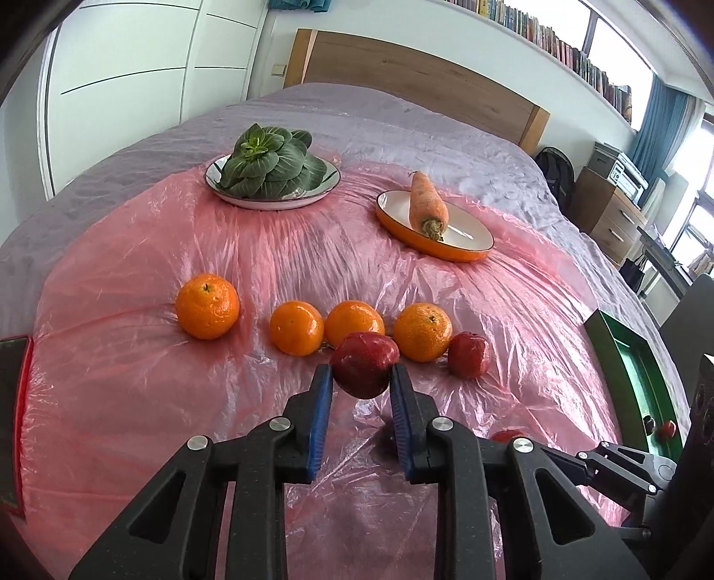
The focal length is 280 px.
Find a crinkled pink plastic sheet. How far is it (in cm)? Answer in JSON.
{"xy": [133, 379], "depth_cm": 11.9}
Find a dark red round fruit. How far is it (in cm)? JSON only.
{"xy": [365, 370], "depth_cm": 11.8}
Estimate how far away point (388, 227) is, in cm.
31.9
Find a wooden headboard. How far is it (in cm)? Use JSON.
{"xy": [414, 72], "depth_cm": 109.1}
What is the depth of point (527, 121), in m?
1.14
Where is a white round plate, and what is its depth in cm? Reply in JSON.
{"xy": [272, 203], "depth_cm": 28.3}
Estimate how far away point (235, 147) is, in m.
0.28
